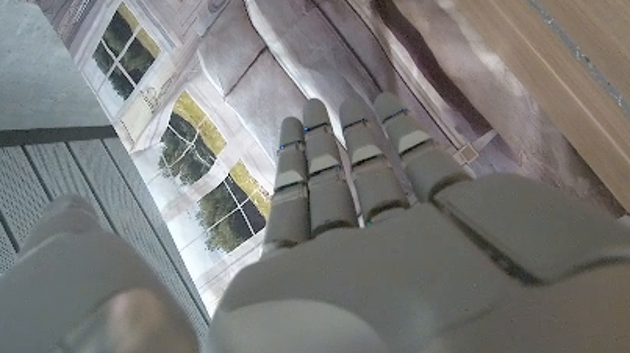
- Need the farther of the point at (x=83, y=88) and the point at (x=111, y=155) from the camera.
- the point at (x=111, y=155)
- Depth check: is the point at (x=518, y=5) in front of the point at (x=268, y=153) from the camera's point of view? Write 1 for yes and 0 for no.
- 1
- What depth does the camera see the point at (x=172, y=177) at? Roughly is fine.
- about 0.91 m
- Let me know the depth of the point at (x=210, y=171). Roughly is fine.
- about 0.87 m
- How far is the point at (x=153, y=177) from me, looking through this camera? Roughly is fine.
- about 0.92 m
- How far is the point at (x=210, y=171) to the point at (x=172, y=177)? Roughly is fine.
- about 0.11 m
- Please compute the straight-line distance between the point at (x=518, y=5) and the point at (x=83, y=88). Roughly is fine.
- about 1.81 m
